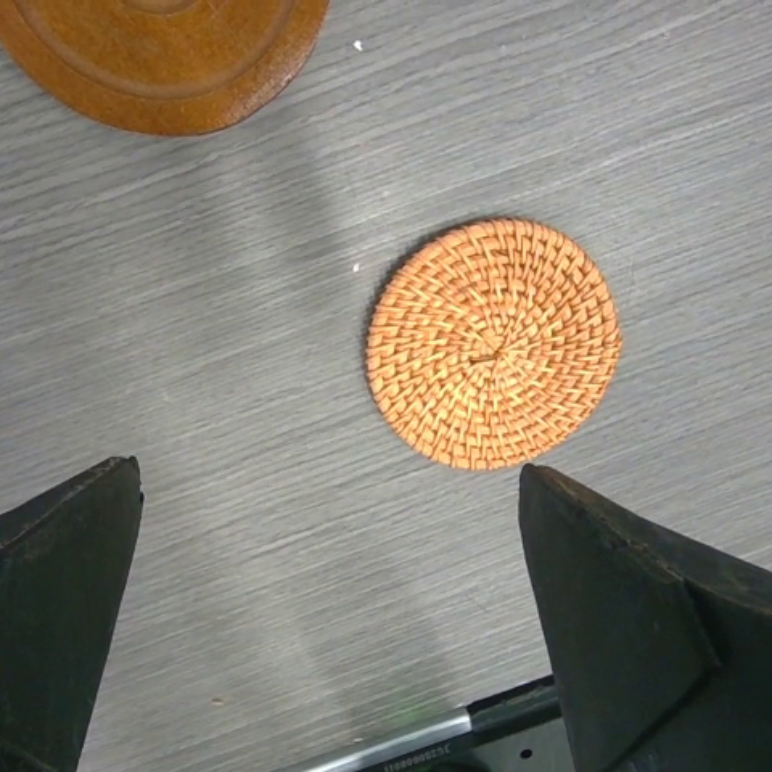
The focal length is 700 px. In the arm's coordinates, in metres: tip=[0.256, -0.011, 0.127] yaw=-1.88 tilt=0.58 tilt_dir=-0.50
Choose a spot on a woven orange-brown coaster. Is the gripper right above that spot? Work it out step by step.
Woven orange-brown coaster: at (492, 333)
Going straight down, the gripper lands at: (294, 344)
Gap right in the picture ≈ 0.074 m
Gap up in the picture ≈ 0.003 m
Picture right, in the arm's axes = (cos(yaw), sin(yaw)) = (cos(-1.88), sin(-1.88)) = (-0.304, -0.953)
Picture up, in the arm's axes = (-sin(yaw), cos(yaw)) = (0.953, -0.304)
Move = gap right × picture right + gap up × picture up = 0.074 × (-0.304, -0.953) + 0.003 × (0.953, -0.304) = (-0.020, -0.071) m
Goal = tip + move = (0.256, -0.011) + (-0.020, -0.071) = (0.236, -0.082) m
Length of the move = √((-0.020)² + (-0.071)²) = 0.074 m
Lined up (within 0.02 m)? 0.074 ≥ 0.02, so no
